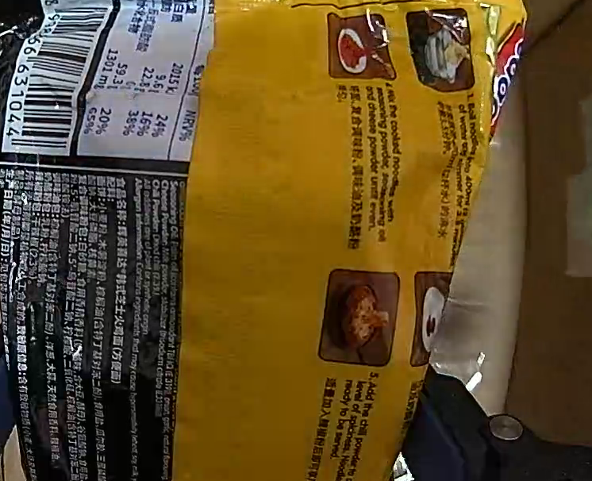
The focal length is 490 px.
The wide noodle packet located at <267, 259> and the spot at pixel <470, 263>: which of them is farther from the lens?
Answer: the spot at pixel <470, 263>
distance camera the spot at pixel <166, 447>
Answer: 0.083 metres
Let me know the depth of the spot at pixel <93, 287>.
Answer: 0.079 metres
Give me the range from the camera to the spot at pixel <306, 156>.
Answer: 0.080 metres
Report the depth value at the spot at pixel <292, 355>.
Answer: 0.082 metres
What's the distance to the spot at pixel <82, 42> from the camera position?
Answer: 0.080 metres
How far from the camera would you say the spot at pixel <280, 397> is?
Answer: 0.083 metres
